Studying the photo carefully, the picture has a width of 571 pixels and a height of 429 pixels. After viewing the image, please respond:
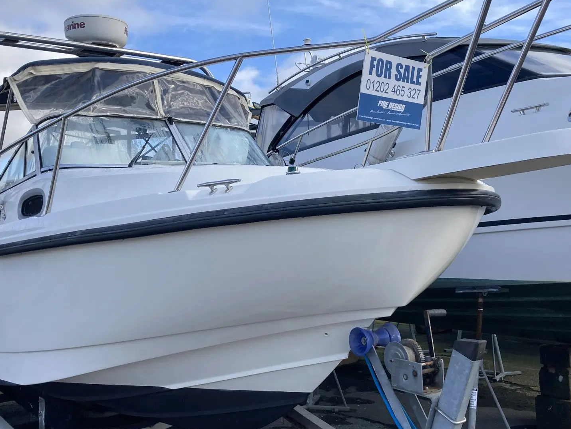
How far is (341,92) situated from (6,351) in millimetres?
3916

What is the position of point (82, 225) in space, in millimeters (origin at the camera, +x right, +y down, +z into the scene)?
(-906, 49, 2665)

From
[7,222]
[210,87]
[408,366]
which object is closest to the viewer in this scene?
[408,366]

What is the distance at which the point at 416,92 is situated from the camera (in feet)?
8.34

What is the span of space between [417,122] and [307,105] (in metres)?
3.75

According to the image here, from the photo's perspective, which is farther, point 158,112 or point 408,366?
point 158,112

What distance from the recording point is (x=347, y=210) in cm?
242

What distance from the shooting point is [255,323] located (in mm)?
2646

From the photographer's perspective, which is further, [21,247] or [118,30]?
[118,30]

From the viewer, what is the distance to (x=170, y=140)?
3.63m

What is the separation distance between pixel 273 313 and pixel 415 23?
1354mm

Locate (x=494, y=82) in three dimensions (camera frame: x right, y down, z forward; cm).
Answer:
(154, -98, 456)

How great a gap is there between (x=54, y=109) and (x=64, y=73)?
0.87 ft

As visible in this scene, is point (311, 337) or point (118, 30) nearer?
point (311, 337)

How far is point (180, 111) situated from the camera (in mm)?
3793

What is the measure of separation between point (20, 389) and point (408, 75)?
106 inches

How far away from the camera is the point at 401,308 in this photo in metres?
5.05

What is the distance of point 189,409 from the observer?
111 inches

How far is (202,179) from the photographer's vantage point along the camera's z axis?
3177 millimetres

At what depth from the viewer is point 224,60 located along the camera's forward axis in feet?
8.99

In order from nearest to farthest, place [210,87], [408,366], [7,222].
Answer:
[408,366] < [7,222] < [210,87]

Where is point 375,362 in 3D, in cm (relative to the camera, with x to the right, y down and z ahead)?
(39, 64, 261)

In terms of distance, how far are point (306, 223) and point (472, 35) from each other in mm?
1036
